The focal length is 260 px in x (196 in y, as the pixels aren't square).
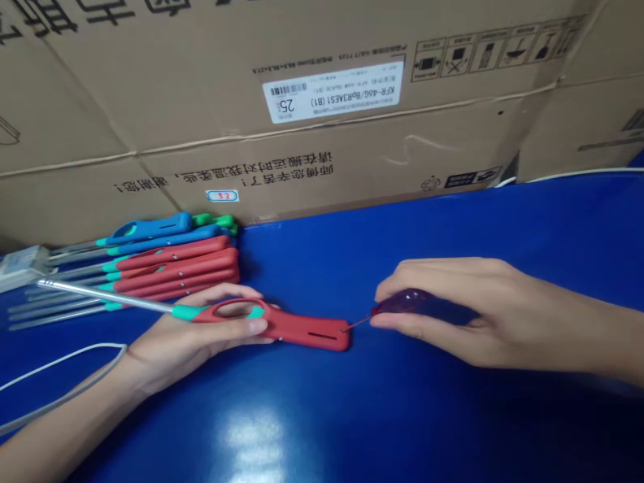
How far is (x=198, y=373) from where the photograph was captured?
0.731ft

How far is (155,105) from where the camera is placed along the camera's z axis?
257mm

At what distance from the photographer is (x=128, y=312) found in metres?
0.292

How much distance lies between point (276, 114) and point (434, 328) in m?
0.304

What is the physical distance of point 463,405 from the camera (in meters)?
0.233

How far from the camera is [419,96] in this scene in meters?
0.298

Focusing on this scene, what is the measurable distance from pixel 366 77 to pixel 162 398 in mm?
438

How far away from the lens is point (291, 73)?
25.3 centimetres

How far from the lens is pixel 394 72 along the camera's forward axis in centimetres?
27.1

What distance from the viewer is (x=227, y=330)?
7.95 inches

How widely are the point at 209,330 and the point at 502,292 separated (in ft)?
0.641

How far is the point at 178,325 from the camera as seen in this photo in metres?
0.202

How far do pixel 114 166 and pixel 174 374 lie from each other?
0.313 metres

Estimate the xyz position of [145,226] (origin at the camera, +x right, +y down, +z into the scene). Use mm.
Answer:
(-240, -27, 339)

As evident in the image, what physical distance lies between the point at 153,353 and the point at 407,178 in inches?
16.13

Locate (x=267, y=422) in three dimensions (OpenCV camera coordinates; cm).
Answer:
(-4.6, 19.9, 21.5)

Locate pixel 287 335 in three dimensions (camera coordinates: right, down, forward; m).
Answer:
(-0.031, 0.108, 0.226)

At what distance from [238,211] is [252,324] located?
251 mm
